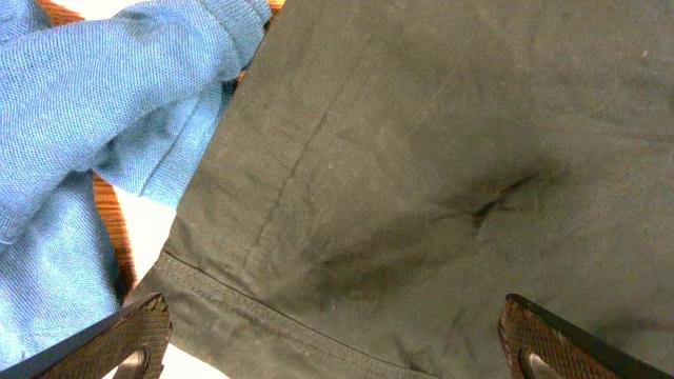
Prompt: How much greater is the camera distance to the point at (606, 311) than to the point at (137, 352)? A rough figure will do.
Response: 0.17 m

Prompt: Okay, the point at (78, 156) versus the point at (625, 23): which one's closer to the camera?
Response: the point at (78, 156)

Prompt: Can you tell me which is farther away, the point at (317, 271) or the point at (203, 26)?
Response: the point at (317, 271)

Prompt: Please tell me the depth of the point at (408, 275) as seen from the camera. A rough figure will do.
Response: 0.22 m

